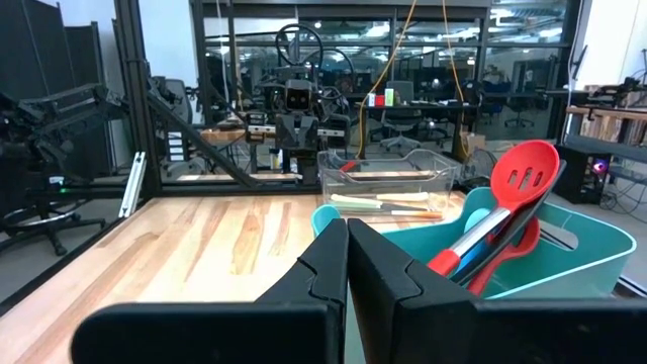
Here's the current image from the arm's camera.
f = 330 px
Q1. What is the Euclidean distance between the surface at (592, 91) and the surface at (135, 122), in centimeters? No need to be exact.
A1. about 443 cm

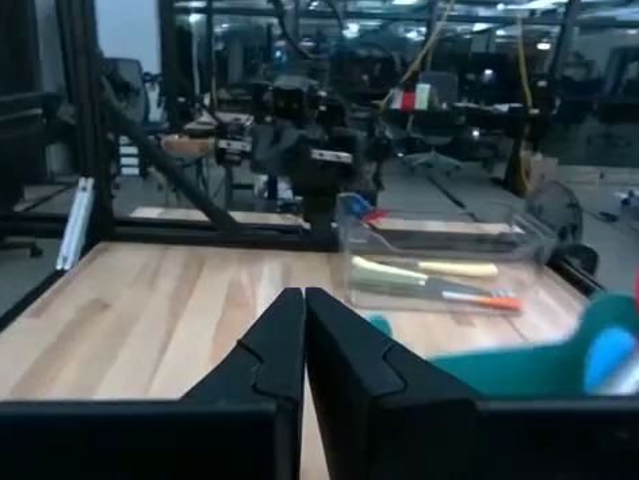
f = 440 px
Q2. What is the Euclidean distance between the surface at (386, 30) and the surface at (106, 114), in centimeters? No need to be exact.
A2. about 364 cm

